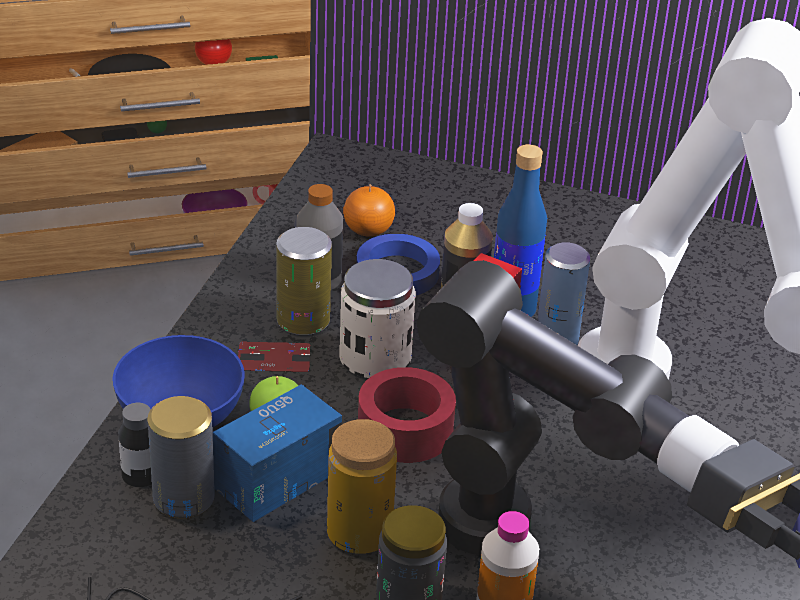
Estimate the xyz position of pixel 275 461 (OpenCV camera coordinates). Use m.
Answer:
(-0.131, 0.170, 1.683)

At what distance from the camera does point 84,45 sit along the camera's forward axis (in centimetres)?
300.4

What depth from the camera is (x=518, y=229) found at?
75.83 inches

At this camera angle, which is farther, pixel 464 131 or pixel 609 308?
pixel 464 131

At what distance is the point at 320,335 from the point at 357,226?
20.5cm

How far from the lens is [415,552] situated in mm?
1545

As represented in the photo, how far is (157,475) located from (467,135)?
80.3 centimetres

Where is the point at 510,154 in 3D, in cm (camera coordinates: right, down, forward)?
(15.6, -20.5, 226.4)

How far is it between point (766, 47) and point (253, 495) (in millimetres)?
699

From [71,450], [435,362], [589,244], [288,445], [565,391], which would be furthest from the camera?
[71,450]

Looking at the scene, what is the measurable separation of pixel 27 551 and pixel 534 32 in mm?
966

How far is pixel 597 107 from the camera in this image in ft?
7.14

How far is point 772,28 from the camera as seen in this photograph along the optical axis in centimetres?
164.2

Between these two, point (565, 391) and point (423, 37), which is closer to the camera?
point (565, 391)

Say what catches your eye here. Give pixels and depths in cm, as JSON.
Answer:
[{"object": "can", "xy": [564, 289], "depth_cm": 189.8}, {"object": "box", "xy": [274, 452], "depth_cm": 167.6}]

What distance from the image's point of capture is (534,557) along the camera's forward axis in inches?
61.93

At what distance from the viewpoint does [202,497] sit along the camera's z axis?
169.7 centimetres

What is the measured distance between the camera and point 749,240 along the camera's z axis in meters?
2.17
